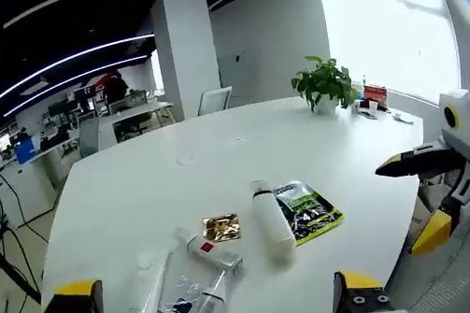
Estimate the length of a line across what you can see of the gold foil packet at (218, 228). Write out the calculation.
True span ~ 6.3 cm
Edge pixels: (204, 231), (239, 225)
Span in pixels = sqrt((239 - 204)**2 + (231 - 225)**2) = 36 px
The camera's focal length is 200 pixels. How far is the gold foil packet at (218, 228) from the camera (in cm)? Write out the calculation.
Depth = focal length * true span / span in pixels = 200 * 6.3 / 36 = 35.0 cm
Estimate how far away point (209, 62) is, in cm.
264.9
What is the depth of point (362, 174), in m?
0.407
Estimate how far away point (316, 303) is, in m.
0.194
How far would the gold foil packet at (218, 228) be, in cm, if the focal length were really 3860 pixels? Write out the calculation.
Depth = focal length * true span / span in pixels = 3860 * 6.3 / 36 = 675.5 cm
